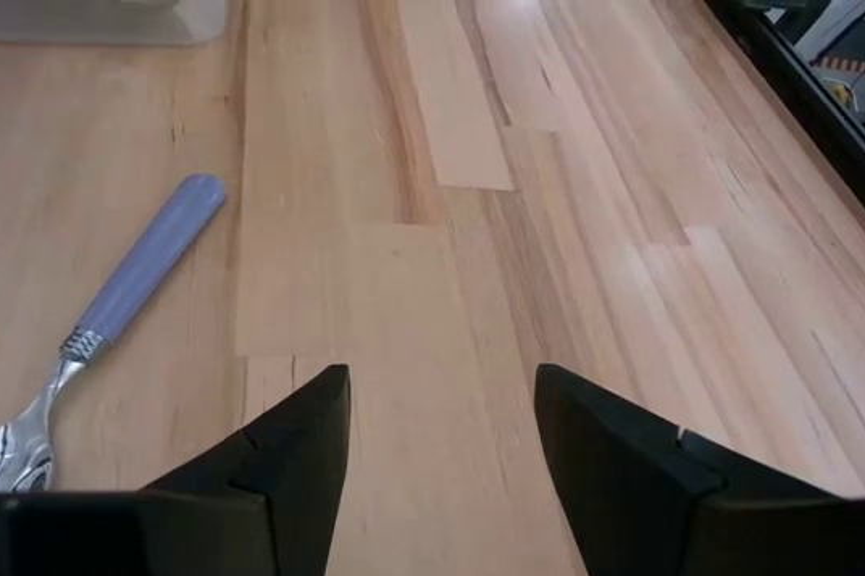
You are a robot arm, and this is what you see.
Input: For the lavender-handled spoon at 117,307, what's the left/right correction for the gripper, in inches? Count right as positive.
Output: -4.4
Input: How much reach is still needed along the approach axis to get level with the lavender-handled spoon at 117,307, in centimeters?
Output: 7.2
